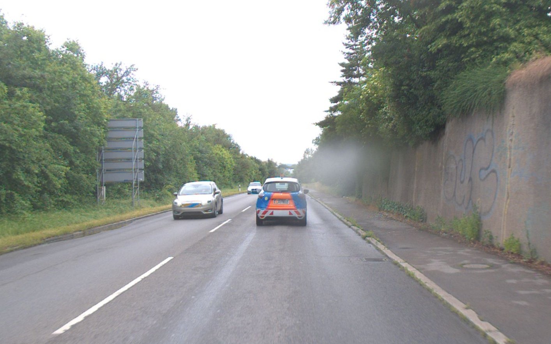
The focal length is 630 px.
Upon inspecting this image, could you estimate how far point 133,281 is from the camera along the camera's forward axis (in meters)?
9.36

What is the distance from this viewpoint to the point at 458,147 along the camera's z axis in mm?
16248

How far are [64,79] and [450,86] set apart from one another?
20.6 metres

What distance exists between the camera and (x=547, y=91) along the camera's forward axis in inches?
416

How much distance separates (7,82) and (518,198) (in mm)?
22907

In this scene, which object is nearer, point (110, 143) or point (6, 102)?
point (6, 102)

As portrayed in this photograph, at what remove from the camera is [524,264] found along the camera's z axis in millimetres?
10339

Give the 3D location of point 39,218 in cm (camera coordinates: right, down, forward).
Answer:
(-839, 159, 2287)

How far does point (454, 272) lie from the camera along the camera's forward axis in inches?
388

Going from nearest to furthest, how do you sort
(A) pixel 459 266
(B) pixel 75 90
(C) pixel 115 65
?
1. (A) pixel 459 266
2. (B) pixel 75 90
3. (C) pixel 115 65

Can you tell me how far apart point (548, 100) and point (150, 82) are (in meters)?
46.3

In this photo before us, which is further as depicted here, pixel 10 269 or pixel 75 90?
pixel 75 90

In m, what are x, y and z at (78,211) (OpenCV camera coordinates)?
(-8.63, 1.67, 28.11)

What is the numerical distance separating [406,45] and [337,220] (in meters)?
7.60

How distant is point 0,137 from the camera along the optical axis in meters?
22.0

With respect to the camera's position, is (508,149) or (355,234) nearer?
(508,149)

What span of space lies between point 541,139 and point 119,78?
149 ft

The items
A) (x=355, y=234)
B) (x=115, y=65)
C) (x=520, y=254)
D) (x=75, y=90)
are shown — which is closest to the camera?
(x=520, y=254)

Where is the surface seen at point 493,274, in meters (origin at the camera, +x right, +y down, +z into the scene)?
(3.35, 1.50, 9.53)

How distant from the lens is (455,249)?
42.2 ft

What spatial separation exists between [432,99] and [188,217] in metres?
12.7

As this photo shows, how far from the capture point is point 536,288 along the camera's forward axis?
321 inches

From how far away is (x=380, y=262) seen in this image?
11.5 m
